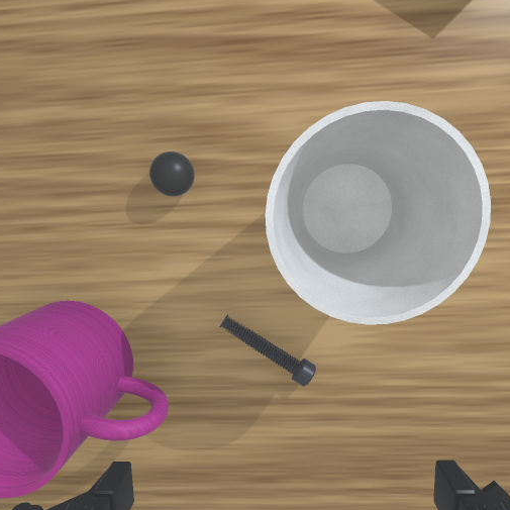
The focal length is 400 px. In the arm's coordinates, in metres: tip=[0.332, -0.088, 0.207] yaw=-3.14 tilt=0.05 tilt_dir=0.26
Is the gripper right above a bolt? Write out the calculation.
Bolt: pixel (273, 351)
Where the gripper would land: (289, 338)
Gap right in the image ≈ -0.010 m
Gap up in the image ≈ -0.004 m
Image right, in the arm's axes = (cos(yaw), sin(yaw)) = (cos(-3.14), sin(-3.14)) = (-1.000, -0.002)
Image up, in the arm's axes = (-sin(yaw), cos(yaw)) = (0.002, -1.000)
Move = gap right × image right + gap up × image up = -0.010 × (-1.000, -0.002) + (-0.004) × (0.002, -1.000) = (0.010, 0.004) m
Target = tip + move = (0.332, -0.088) + (0.010, 0.004) = (0.342, -0.084) m
Distance to move = √(0.010² + 0.004²) = 0.011 m
Lined up (within 0.02 m)? 0.011 < 0.02, so yes
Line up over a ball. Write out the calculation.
Ball: pixel (172, 174)
Where the gripper would land: (289, 338)
Gap right in the image ≈ -0.062 m
Gap up in the image ≈ 0.104 m
Image right, in the arm's axes = (cos(yaw), sin(yaw)) = (cos(-3.14), sin(-3.14)) = (-1.000, -0.002)
Image up, in the arm's axes = (-sin(yaw), cos(yaw)) = (0.002, -1.000)
Move = gap right × image right + gap up × image up = -0.062 × (-1.000, -0.002) + 0.104 × (0.002, -1.000) = (0.062, -0.104) m
Target = tip + move = (0.332, -0.088) + (0.062, -0.104) = (0.394, -0.192) m
Distance to move = √(0.062² + (-0.104)²) = 0.121 m
Lined up already (within 0.02 m)? 0.121 ≥ 0.02, so no
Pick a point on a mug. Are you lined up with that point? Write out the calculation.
Mug: pixel (79, 386)
Where the gripper would land: (289, 338)
Gap right in the image ≈ -0.106 m
Gap up in the image ≈ -0.003 m
Image right, in the arm's axes = (cos(yaw), sin(yaw)) = (cos(-3.14), sin(-3.14)) = (-1.000, -0.002)
Image up, in the arm's axes = (-sin(yaw), cos(yaw)) = (0.002, -1.000)
Move = gap right × image right + gap up × image up = -0.106 × (-1.000, -0.002) + (-0.003) × (0.002, -1.000) = (0.106, 0.003) m
Target = tip + move = (0.332, -0.088) + (0.106, 0.003) = (0.438, -0.085) m
Distance to move = √(0.106² + 0.003²) = 0.106 m
Lined up (within 0.02 m)? 0.106 ≥ 0.02, so no
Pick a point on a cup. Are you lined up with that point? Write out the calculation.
Cup: pixel (378, 212)
Where the gripper would land: (289, 338)
Gap right in the image ≈ 0.053 m
Gap up in the image ≈ 0.080 m
Image right, in the arm's axes = (cos(yaw), sin(yaw)) = (cos(-3.14), sin(-3.14)) = (-1.000, -0.002)
Image up, in the arm's axes = (-sin(yaw), cos(yaw)) = (0.002, -1.000)
Move = gap right × image right + gap up × image up = 0.053 × (-1.000, -0.002) + 0.080 × (0.002, -1.000) = (-0.053, -0.080) m
Target = tip + move = (0.332, -0.088) + (-0.053, -0.080) = (0.279, -0.168) m
Distance to move = √((-0.053)² + (-0.080)²) = 0.096 m
Lined up (within 0.02 m)? 0.096 ≥ 0.02, so no
